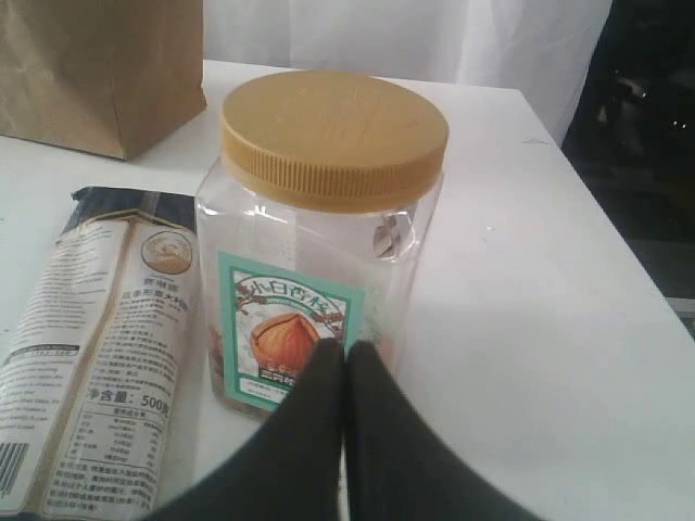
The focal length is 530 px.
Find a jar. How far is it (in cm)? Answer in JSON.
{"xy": [315, 203], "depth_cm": 17.7}
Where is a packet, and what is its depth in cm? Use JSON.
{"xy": [90, 368], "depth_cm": 25.9}
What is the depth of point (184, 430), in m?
0.273
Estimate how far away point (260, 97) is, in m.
0.208
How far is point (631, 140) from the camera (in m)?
2.060
